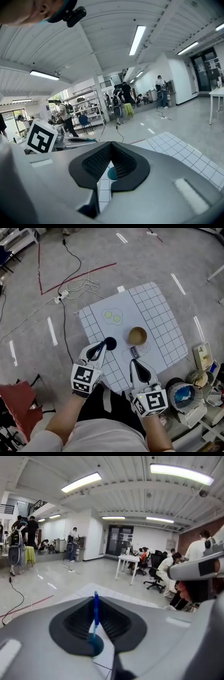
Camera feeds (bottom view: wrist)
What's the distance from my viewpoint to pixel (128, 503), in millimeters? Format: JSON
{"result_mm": 2655}
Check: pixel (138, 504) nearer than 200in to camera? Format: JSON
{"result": true}
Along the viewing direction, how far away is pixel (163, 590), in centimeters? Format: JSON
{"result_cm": 240.7}
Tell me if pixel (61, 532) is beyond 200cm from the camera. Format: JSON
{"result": true}
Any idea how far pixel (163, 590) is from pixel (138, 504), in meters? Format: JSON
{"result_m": 3.296}
